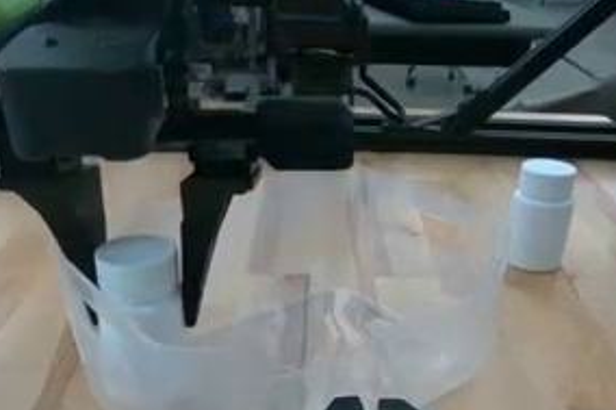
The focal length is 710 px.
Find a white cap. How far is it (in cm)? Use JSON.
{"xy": [135, 259], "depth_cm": 31.1}
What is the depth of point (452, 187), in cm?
65.1
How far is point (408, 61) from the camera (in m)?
1.081
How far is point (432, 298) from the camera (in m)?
0.457
